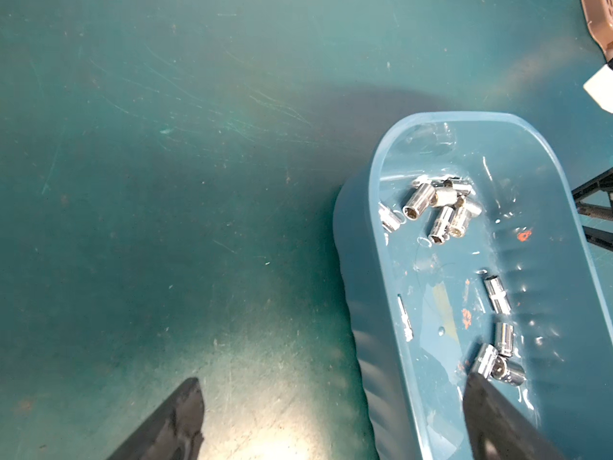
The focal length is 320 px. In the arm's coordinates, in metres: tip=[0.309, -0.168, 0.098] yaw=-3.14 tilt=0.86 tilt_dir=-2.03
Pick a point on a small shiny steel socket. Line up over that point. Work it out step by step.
Small shiny steel socket: pixel (421, 200)
Going straight down, the gripper lands at: (261, 329)
Error right in the picture ≈ 0.102 m
Error up in the picture ≈ 0.071 m
Picture right, in the arm's axes = (cos(yaw), sin(yaw)) = (cos(-3.14), sin(-3.14)) = (-1.000, -0.002)
Picture up, in the arm's axes = (-sin(yaw), cos(yaw)) = (0.002, -1.000)
Move = error right × picture right + error up × picture up = 0.102 × (-1.000, -0.002) + 0.071 × (0.002, -1.000) = (-0.102, -0.071) m
Target = tip + move = (0.309, -0.168) + (-0.102, -0.071) = (0.207, -0.239) m
Length of the move = √((-0.102)² + (-0.071)²) = 0.124 m
Lined up before the move (within 0.02 m)? 0.124 ≥ 0.02, so no
